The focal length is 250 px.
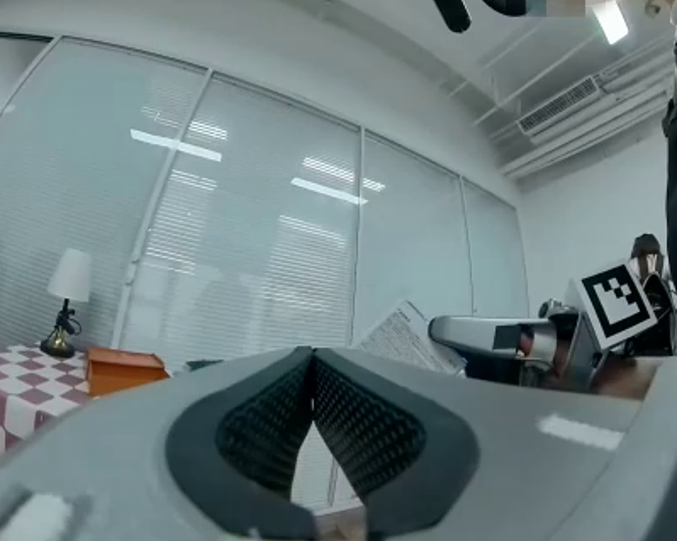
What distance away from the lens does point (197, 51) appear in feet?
3.429

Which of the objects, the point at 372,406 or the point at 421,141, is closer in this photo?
the point at 372,406

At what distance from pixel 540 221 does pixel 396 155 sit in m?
2.111

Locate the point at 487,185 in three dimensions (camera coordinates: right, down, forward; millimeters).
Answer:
(1548, -813, 2367)

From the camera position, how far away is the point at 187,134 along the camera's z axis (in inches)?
40.69

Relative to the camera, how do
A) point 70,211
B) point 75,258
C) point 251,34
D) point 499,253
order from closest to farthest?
point 75,258 → point 70,211 → point 251,34 → point 499,253

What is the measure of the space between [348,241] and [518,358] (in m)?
1.303

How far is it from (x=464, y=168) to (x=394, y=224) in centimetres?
116.7

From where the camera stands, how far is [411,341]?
0.213 m

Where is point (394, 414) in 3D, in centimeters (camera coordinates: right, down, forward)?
(1.7, 4.2, 7.2)

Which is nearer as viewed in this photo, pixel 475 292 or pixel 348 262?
pixel 348 262

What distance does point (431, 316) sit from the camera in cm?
172.1

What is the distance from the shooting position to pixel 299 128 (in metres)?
1.373

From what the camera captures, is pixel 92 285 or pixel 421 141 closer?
pixel 92 285

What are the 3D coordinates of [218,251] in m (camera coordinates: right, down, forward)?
(-0.548, -0.074, 1.086)

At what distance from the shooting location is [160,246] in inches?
37.59

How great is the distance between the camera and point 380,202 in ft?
5.273

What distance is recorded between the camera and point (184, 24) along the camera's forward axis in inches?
38.90

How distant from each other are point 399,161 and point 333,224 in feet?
2.633

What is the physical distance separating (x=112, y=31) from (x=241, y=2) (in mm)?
1003

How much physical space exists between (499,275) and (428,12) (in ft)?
7.781

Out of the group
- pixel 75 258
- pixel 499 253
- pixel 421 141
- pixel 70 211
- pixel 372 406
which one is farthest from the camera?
pixel 499 253

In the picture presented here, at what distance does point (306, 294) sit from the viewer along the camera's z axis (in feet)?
4.235
